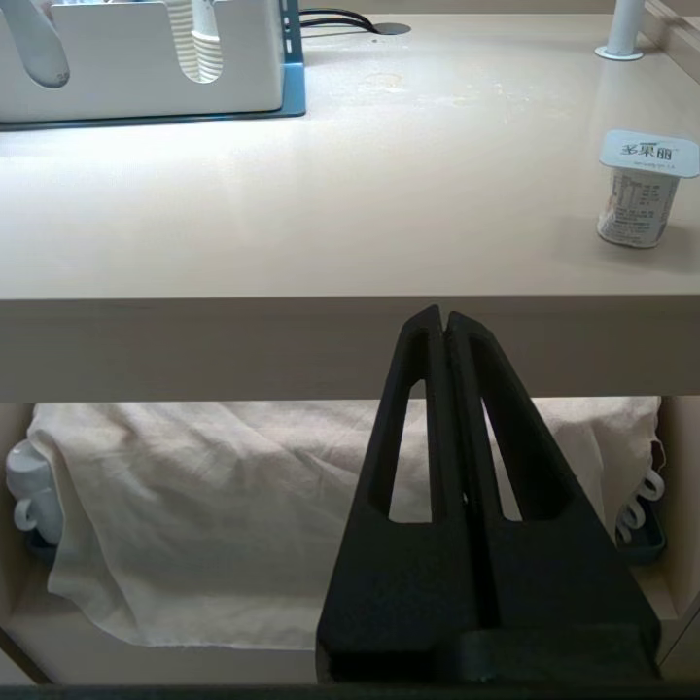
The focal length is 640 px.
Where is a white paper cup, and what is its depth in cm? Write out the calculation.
Pixel: (633, 220)
Edges: (626, 245), (647, 172)
Size in the image = √((647 − 626)² + (245 − 172)²) = 76 px
Physical size ≈ 5.2 cm
Depth = focal length × physical size / size in the image = 640 × 5.2 / 76 = 43.8 cm
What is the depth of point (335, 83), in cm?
69.9
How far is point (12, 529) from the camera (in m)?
0.750
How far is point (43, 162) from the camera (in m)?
0.548
